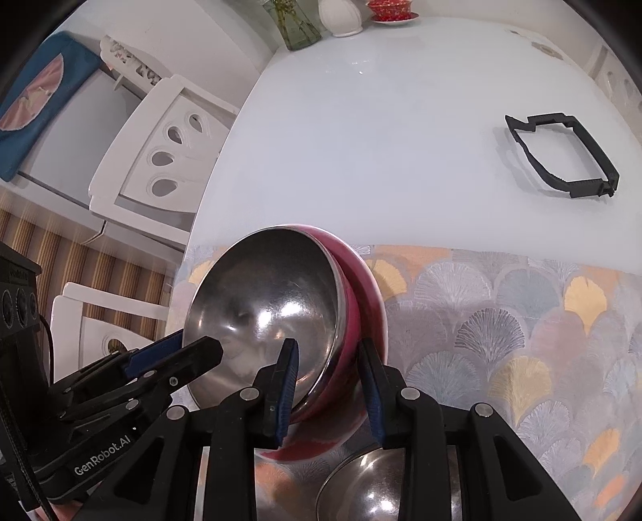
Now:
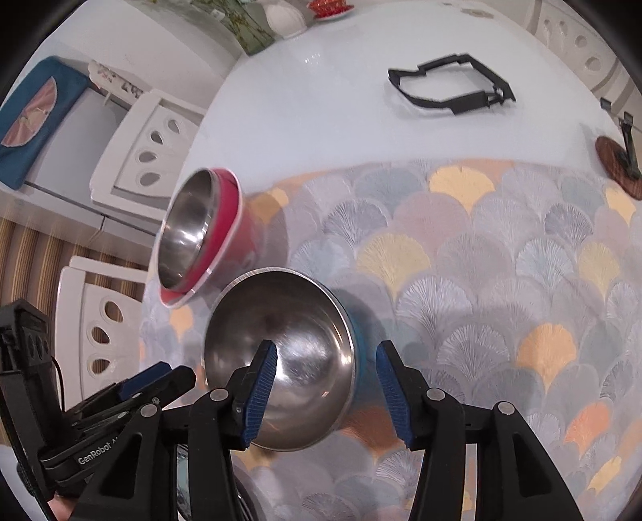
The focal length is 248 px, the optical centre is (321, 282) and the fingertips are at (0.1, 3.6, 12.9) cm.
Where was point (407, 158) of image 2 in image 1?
[538, 254]
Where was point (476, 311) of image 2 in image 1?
[570, 427]
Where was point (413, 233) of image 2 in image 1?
[544, 357]
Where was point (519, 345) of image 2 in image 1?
[588, 448]
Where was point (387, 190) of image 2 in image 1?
[529, 303]
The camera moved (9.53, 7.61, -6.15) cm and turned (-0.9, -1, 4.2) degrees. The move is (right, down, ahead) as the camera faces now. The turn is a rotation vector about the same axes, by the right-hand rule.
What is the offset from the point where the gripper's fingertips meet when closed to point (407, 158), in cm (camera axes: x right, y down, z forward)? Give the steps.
Match in image 1: (538, 254)
Lens distortion: too large to triangulate
Estimated depth ≈ 20.1 cm
Right of the camera ≈ 8.0 cm
Down from the camera ≈ -11.6 cm
From the fingertips = (right, down, depth) - fingertips = (8.0, -11.6, 20.1) - (0.1, 3.6, 12.9) = (7.9, -15.2, 7.2) cm
Between the fingers? no
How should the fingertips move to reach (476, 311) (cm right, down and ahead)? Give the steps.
Match in image 1: (570, 427)
Lens distortion: too large to triangulate
Estimated depth ≈ 14.7 cm
Right of the camera ≈ 10.7 cm
Down from the camera ≈ 2.0 cm
From the fingertips = (right, down, depth) - fingertips = (10.7, 2.0, 14.7) - (0.1, 3.6, 12.9) = (10.6, -1.6, 1.8) cm
Between the fingers? no
